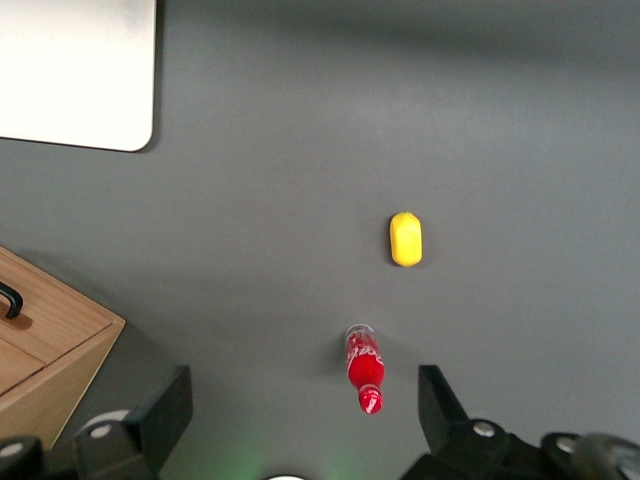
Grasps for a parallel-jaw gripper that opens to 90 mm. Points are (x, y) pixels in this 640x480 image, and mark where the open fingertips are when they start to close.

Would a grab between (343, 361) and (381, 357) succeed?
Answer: No

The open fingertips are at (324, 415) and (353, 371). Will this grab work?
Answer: No

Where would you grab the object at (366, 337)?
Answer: [[349, 389], [386, 382]]

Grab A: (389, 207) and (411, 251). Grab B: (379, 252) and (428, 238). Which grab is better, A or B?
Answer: B

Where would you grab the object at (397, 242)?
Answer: [[383, 240], [423, 235]]

